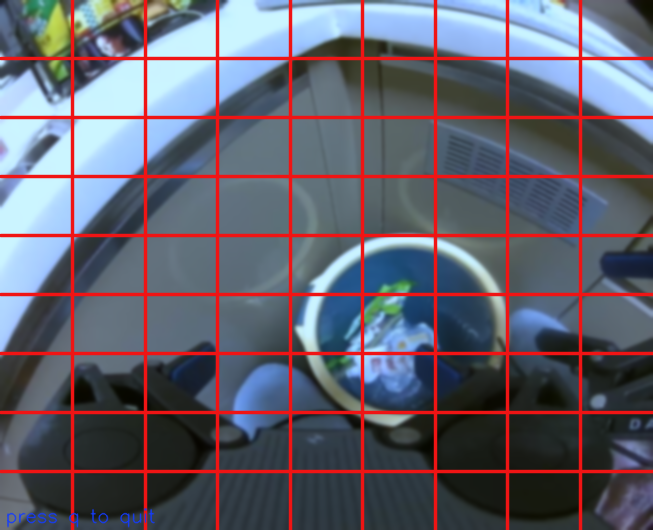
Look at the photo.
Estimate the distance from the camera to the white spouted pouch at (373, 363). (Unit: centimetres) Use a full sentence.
Looking through the camera, the white spouted pouch at (373, 363) is about 56 cm away.
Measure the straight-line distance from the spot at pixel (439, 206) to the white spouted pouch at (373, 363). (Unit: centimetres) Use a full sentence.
The distance from the spot at pixel (439, 206) to the white spouted pouch at (373, 363) is 32 cm.
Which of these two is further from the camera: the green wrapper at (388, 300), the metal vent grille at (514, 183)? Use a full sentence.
Looking at the green wrapper at (388, 300) and the metal vent grille at (514, 183), the one further back is the green wrapper.
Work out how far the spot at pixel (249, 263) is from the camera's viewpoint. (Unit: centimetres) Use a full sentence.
From the viewpoint of this photo, the spot at pixel (249, 263) is 34 cm away.
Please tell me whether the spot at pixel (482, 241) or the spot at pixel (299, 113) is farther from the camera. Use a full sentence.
Of the spot at pixel (482, 241) and the spot at pixel (299, 113), the one farther from the camera is the spot at pixel (482, 241).
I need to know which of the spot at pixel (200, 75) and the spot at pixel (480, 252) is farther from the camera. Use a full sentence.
Of the spot at pixel (200, 75) and the spot at pixel (480, 252), the one farther from the camera is the spot at pixel (480, 252).
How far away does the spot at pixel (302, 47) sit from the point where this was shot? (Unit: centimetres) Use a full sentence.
The depth at the spot at pixel (302, 47) is 23 cm.
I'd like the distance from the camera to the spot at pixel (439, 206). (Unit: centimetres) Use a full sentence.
The spot at pixel (439, 206) has a depth from the camera of 41 cm.
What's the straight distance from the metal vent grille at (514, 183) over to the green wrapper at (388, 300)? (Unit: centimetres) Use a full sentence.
Taking depth into account, the metal vent grille at (514, 183) and the green wrapper at (388, 300) are 31 cm apart.
